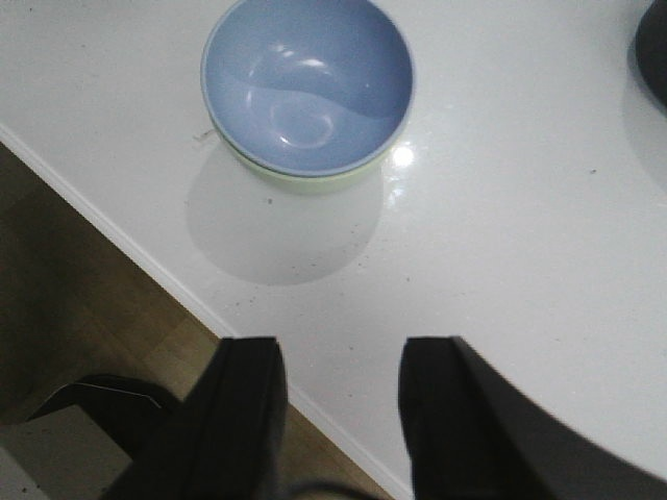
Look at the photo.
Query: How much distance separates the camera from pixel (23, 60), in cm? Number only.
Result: 41.1
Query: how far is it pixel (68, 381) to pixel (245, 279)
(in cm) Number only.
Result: 94.3
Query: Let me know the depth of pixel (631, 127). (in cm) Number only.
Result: 41.3
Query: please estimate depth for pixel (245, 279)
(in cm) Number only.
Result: 34.9
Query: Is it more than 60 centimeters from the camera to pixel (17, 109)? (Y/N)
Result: N
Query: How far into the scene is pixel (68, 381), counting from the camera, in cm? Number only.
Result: 110.0
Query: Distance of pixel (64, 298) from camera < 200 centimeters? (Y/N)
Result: Y
